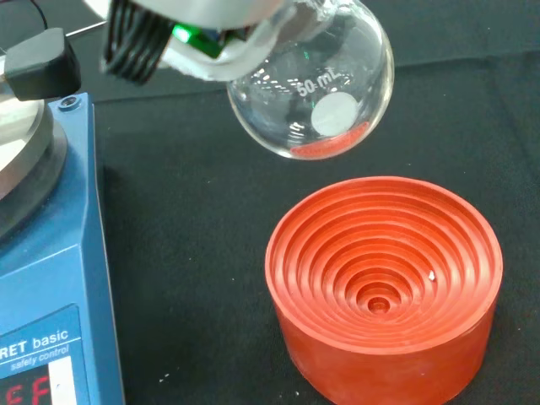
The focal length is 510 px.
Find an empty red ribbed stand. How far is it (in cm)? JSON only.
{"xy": [384, 283], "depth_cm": 24.8}
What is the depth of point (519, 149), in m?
0.319
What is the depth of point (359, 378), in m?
0.197
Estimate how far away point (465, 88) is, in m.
0.374
